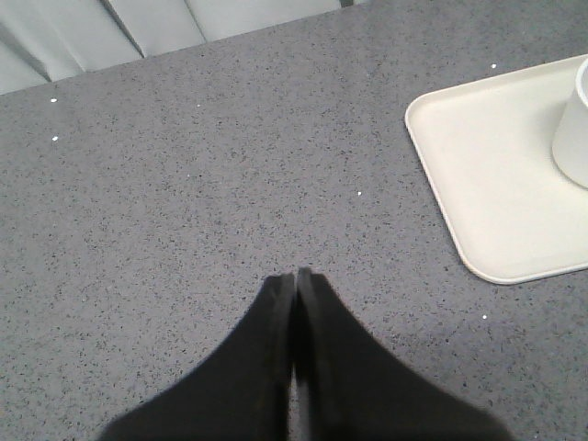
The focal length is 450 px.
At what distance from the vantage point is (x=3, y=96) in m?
0.647

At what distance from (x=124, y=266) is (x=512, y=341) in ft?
1.153

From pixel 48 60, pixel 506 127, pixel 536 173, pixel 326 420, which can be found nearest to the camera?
pixel 326 420

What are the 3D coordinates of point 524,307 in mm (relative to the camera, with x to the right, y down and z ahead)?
(179, 84, 355)

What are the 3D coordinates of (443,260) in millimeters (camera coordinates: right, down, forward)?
(128, 52, 389)

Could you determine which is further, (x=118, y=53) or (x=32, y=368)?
(x=118, y=53)

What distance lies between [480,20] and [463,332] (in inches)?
15.08

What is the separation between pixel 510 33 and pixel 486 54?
0.044 metres

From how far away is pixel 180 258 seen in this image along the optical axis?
44.1 cm

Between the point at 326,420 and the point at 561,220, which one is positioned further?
the point at 561,220

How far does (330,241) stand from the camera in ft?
1.379

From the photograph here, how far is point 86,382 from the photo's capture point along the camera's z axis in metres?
0.390

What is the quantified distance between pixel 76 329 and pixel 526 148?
1.495 ft

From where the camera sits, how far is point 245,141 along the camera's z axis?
51.1 cm

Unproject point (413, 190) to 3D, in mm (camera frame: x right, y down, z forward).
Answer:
(114, -9, 433)

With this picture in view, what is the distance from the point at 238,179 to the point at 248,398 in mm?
424

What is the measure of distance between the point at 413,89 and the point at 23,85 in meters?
0.539

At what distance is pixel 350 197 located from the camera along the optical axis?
0.443m

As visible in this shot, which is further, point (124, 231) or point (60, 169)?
point (60, 169)

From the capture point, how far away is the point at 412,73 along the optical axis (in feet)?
1.702

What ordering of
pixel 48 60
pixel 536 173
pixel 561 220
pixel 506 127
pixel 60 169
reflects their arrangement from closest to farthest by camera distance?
pixel 561 220, pixel 536 173, pixel 506 127, pixel 60 169, pixel 48 60

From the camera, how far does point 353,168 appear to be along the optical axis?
0.461 meters

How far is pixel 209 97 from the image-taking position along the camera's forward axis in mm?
563
